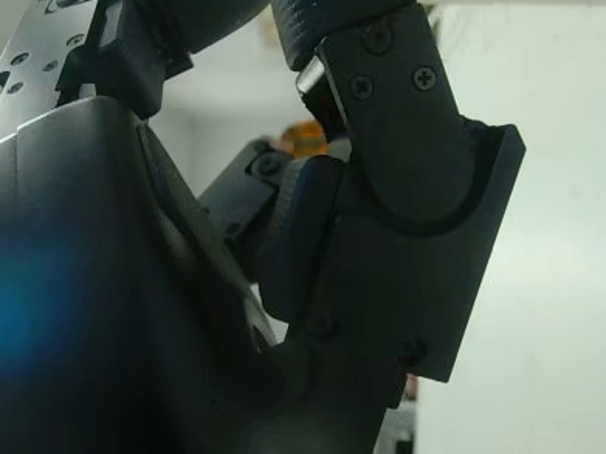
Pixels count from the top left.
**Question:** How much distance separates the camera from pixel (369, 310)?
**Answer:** 7.5 cm

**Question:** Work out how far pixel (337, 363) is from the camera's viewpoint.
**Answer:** 7.5 cm

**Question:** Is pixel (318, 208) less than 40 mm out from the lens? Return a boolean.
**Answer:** false

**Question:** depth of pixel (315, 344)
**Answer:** 7.5 cm

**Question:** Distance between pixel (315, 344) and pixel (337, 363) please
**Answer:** 0.5 cm

